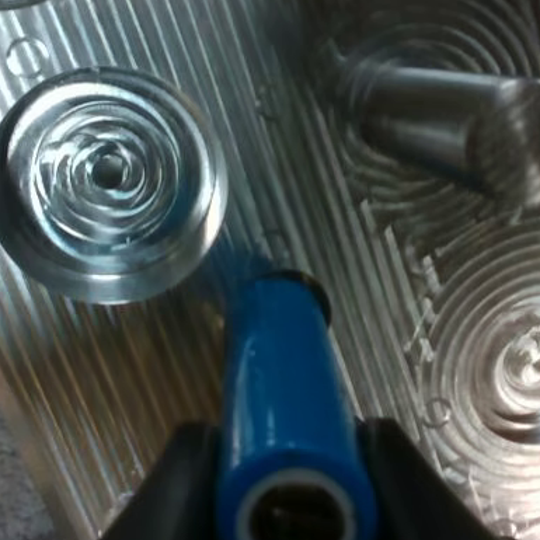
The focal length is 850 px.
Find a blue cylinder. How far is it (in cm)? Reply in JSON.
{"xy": [296, 498], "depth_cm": 8.7}
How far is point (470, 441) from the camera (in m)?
0.17
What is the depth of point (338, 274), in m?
0.16
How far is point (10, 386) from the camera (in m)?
0.15
